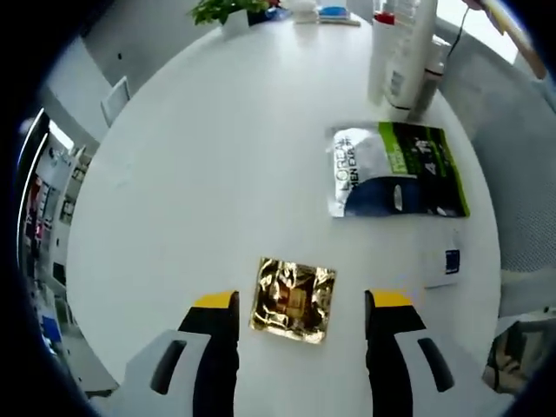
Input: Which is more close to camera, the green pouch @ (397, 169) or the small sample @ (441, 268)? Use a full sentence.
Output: Between the green pouch @ (397, 169) and the small sample @ (441, 268), the one closer to the camera is the small sample.
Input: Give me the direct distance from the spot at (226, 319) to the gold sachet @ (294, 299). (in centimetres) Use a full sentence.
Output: From the spot at (226, 319) to the gold sachet @ (294, 299) it is 7.2 centimetres.
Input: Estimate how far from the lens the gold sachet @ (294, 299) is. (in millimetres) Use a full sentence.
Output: In this image, the depth of the gold sachet @ (294, 299) is roughly 136 millimetres.
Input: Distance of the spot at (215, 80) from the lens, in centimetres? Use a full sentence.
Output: The spot at (215, 80) lies at roughly 28.9 centimetres from the camera.
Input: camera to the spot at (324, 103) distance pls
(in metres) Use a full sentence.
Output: Along the camera's viewing axis, the spot at (324, 103) is 0.205 metres out.
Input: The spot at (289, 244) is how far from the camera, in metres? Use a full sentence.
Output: The spot at (289, 244) is at a depth of 0.153 metres.
